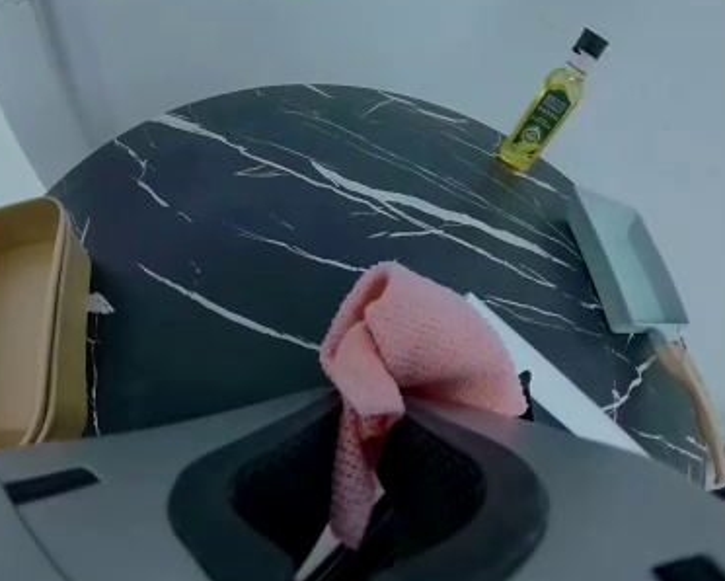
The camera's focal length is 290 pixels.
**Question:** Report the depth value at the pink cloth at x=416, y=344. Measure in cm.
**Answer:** The pink cloth at x=416, y=344 sits about 10.0 cm away.

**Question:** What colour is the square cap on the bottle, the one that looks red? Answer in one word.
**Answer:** Black

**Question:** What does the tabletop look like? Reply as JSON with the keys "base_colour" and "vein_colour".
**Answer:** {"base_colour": "black", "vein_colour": "white"}

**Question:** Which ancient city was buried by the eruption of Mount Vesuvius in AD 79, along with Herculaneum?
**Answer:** Pompeii

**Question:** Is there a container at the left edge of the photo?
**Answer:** Yes, a tan one.

